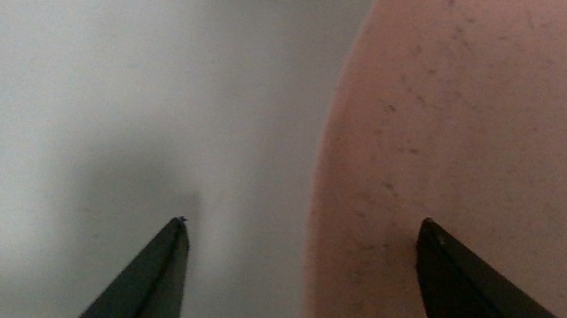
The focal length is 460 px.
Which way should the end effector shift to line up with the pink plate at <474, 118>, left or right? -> right
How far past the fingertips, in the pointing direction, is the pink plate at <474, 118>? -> 1.8 cm
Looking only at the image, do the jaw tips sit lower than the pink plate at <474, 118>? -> yes
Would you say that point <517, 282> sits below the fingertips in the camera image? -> yes
